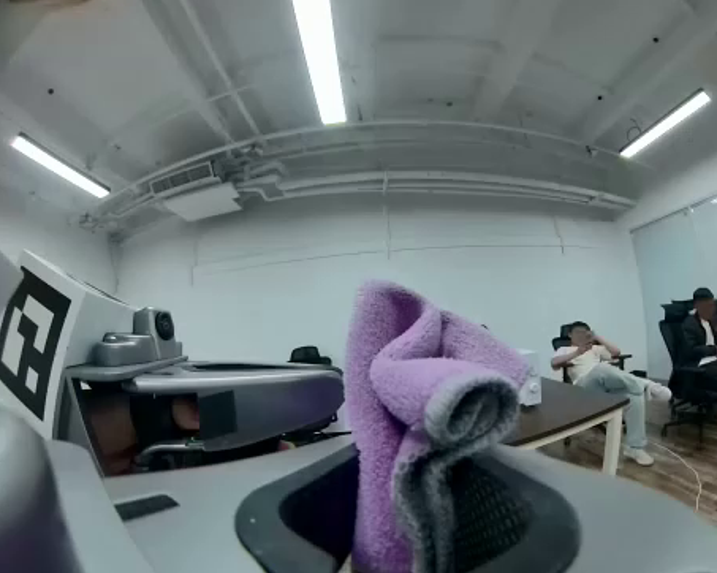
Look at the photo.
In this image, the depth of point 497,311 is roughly 253.7 cm.
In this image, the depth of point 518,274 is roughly 261.1 cm.
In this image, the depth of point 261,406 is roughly 10.0 cm.
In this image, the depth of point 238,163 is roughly 264.1 cm.
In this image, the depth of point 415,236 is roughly 287.2 cm.
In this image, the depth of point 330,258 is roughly 292.2 cm.
